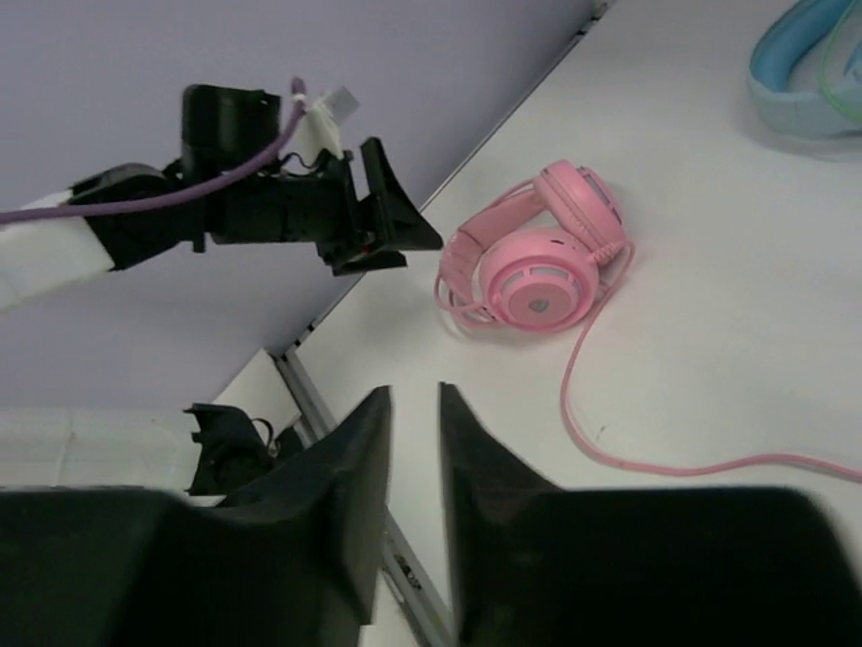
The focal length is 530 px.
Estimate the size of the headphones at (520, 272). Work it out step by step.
Actual size: about 20.5 cm
Edges: (457, 320), (616, 201)
Size in pixels = sqrt((616 - 457)^2 + (320 - 201)^2) = 199 px
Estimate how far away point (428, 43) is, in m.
0.723
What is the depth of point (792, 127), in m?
0.444
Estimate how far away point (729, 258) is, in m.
0.439
